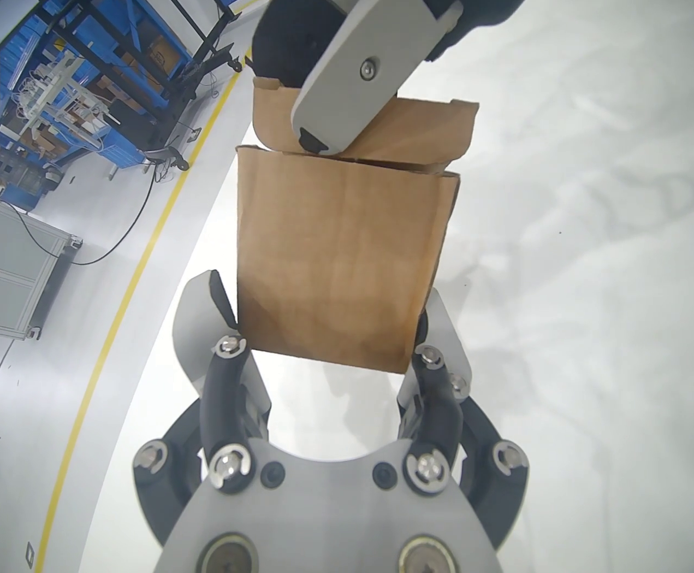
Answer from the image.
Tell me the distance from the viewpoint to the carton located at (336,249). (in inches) 4.0
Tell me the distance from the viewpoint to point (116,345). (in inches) 55.1
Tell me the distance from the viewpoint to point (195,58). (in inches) 92.2
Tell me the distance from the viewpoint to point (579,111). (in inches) 8.4
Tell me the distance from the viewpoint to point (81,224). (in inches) 93.9
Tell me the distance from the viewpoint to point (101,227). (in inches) 83.1
